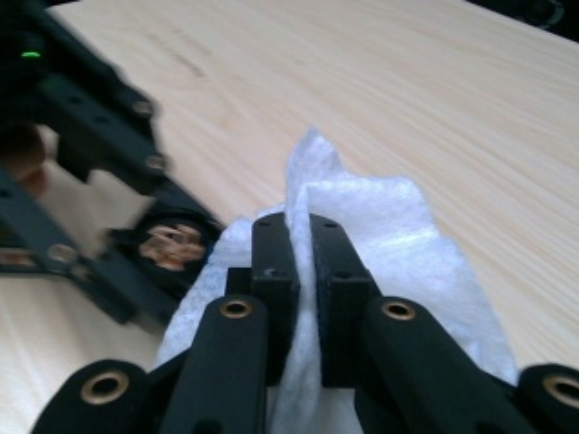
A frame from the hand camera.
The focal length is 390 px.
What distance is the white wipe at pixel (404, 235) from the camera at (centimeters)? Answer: 14.9
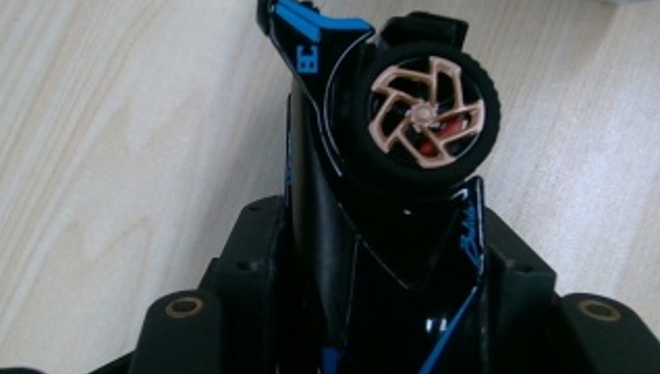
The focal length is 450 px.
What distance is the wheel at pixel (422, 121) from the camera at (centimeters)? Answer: 7.0
